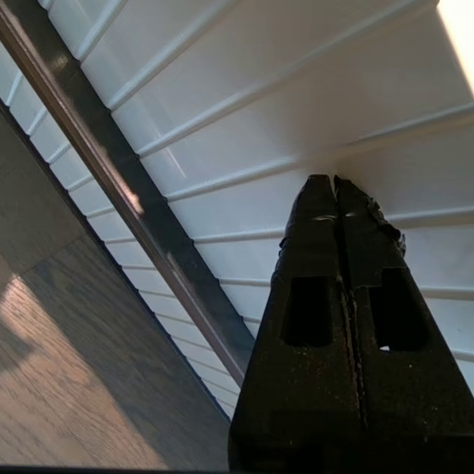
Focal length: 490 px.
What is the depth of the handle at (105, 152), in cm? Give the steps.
Real size ≈ 1.9 cm
Endpoints: (87, 165), (126, 139)
Apparent size = √((126 - 87)² + (165 - 139)²) = 47 px
Distance from the camera = focal length · real size / apparent size = 490 · 1.9 / 47 = 19.8 cm
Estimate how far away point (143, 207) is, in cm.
20.4
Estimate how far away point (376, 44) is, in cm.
9.5
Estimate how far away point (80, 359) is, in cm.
43.5
